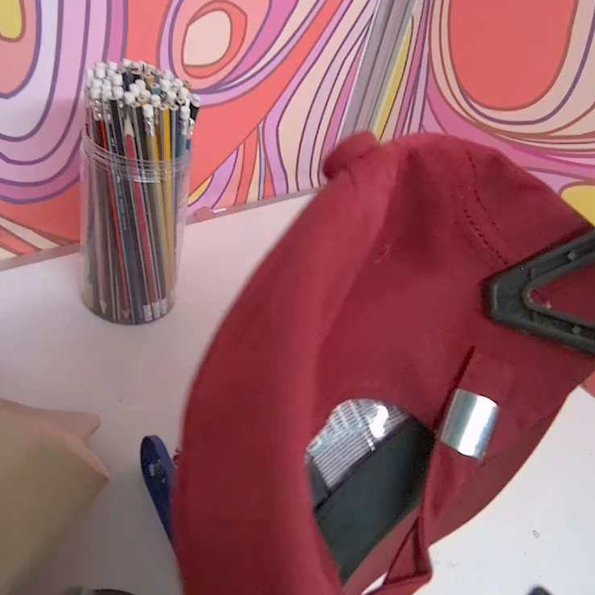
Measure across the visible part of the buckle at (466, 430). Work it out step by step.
Real size ≈ 2.0 cm
Endpoints: (459, 452), (478, 395)
Size in pixels = √((478 − 459)² + (452 − 395)²) = 60 px
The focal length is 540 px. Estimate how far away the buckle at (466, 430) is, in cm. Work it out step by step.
Distance from the camera = focal length × real size ÷ size in pixels = 540 × 2.0 ÷ 60 = 18.0 cm
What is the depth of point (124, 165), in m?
0.393
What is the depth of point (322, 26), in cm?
65.1
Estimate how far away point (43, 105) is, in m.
0.480
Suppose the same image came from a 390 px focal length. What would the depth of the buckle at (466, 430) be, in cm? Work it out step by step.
Distance from the camera = focal length × real size ÷ size in pixels = 390 × 2.0 ÷ 60 = 13.0 cm
